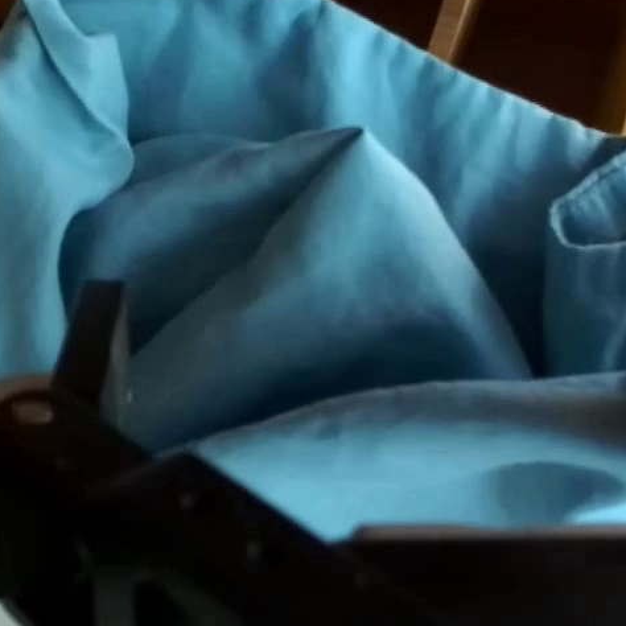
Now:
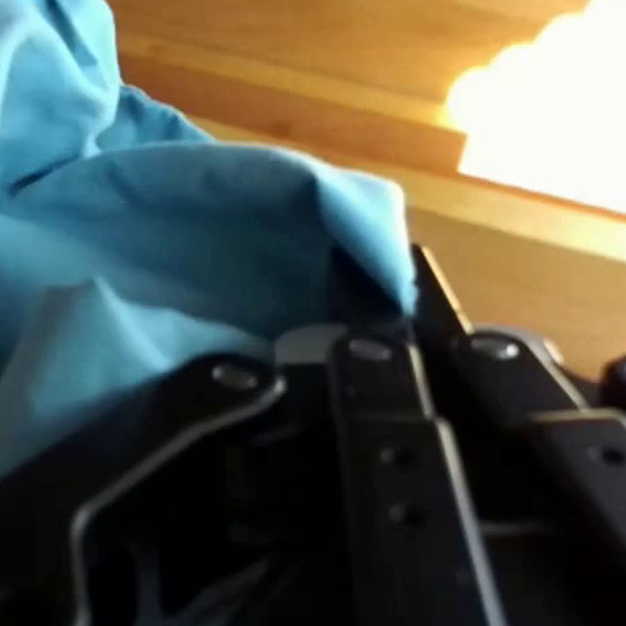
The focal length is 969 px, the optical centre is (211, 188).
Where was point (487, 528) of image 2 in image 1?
on the gripper
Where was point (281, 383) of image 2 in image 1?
on the gripper
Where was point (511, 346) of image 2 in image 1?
on the gripper
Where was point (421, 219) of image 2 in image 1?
out of view
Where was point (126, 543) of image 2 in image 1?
on the gripper
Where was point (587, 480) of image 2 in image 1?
on the gripper
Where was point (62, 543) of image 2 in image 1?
on the gripper
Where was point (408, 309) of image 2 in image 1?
on the gripper
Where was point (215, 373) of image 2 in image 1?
on the gripper
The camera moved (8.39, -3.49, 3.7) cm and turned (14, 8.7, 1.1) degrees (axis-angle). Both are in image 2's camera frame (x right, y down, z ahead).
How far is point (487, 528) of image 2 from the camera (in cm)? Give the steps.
Same point in image 1: it moves with the camera, so can't triangulate
Depth by eye ≈ 9.7 cm
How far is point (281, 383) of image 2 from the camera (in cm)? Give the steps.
Same point in image 1: it moves with the camera, so can't triangulate
Depth by eye ≈ 12.2 cm
